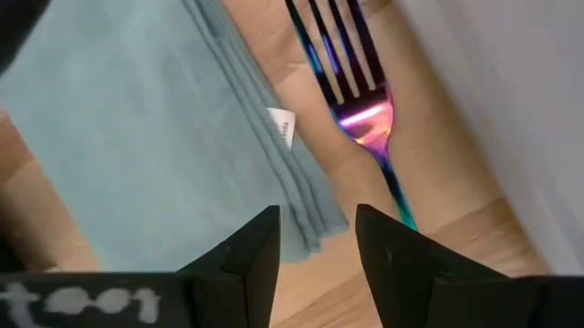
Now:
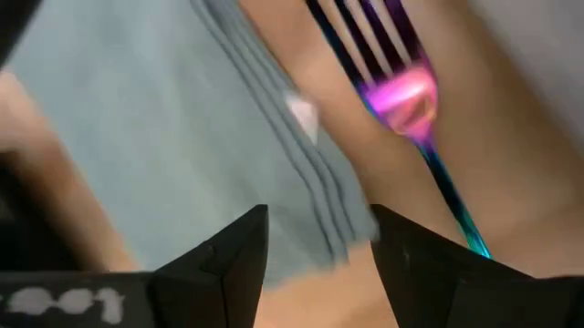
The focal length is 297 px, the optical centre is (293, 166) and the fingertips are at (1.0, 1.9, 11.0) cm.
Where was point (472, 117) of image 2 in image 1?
[416, 135]
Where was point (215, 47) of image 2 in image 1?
[204, 49]
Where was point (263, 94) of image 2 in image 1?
[248, 101]
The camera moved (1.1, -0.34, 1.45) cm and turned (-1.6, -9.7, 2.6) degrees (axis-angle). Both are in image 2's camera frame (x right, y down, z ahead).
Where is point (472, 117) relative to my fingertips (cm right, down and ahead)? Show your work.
In image 1: (416, 135)
Lens distortion: small
Without the rotation = (416, 135) rotated by (1.6, 9.7, -2.6) degrees = (479, 116)
Disparity in x = 479 - 472 = 7 px, too small to triangulate
Depth by eye ≈ 9.2 cm
Right of the camera = (x - centre x) · depth / focal length = (472 - 293) · 9.2 / 297 = 5.5 cm
Down from the camera = (y - centre y) · depth / focal length = (117 - 166) · 9.2 / 297 = -1.5 cm
From the fingertips = (right, down, depth) - fingertips = (5.5, -1.5, 9.2) - (1.0, 1.9, 11.0) = (4.5, -3.4, -1.8) cm
Is that point where the fingertips would close? no
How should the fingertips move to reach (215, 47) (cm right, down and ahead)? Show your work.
In image 1: (204, 49)
Lens distortion: small
Without the rotation = (204, 49) rotated by (1.6, 9.7, -2.6) degrees = (251, 47)
Disparity in x = 251 - 215 = 36 px
Pixels from centre = 251 - 293 = -42 px
Depth = (focal length · move right - pixels from centre · move ahead) / disparity = (297 · 1.1 - (-42) · 1.45) / 36 = (326.7 - (-60.9)) / 36 = 387.6 / 36 = 10.8 cm
Right of the camera = (x - centre x) · depth / focal length = (215 - 293) · 10.8 / 297 = -2.8 cm
Down from the camera = (y - centre y) · depth / focal length = (47 - 166) · 10.8 / 297 = -4.3 cm
From the fingertips = (right, down, depth) - fingertips = (-2.8, -4.3, 10.8) - (1.0, 1.9, 11.0) = (-3.8, -6.2, -0.2) cm
Is that point where the fingertips would close? no
